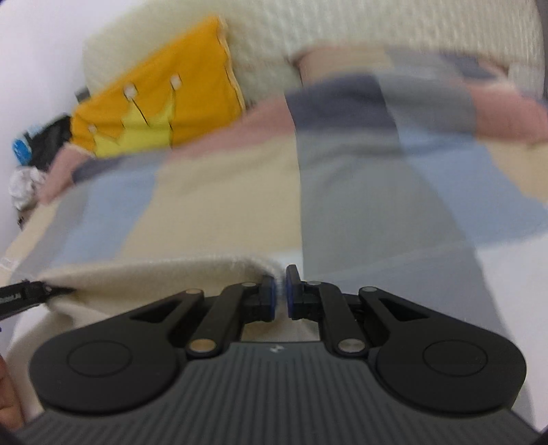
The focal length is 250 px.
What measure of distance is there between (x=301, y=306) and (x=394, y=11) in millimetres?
814

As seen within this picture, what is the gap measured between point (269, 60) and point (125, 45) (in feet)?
1.70

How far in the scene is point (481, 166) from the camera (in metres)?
0.30

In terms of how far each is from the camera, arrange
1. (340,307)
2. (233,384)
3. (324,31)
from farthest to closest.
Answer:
(324,31) > (340,307) > (233,384)

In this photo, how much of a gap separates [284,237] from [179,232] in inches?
5.65

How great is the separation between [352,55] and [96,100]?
79.3 cm

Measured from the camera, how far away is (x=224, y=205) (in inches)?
13.30

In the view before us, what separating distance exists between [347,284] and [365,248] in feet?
0.15

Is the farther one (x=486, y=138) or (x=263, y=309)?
(x=486, y=138)

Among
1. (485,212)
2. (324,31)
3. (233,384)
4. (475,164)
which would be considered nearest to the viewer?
(233,384)

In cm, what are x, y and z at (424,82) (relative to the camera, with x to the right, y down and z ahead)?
(26.7, -23.9, 36.9)

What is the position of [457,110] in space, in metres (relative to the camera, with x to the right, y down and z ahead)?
(0.320, -0.183, 0.348)

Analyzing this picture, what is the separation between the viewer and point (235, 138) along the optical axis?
47.8 cm

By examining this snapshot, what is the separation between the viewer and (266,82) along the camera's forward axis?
66.8 cm

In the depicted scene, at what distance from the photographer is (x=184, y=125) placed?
574 millimetres

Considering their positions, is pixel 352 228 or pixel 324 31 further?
pixel 324 31

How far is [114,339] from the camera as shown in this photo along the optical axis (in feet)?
0.17

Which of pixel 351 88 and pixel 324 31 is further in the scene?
pixel 324 31

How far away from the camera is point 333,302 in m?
0.08

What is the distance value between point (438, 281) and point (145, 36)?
0.95m

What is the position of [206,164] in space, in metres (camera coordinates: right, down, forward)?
(-0.127, -0.082, 0.421)

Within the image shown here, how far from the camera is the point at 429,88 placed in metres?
0.36

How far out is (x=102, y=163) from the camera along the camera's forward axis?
20.33 inches
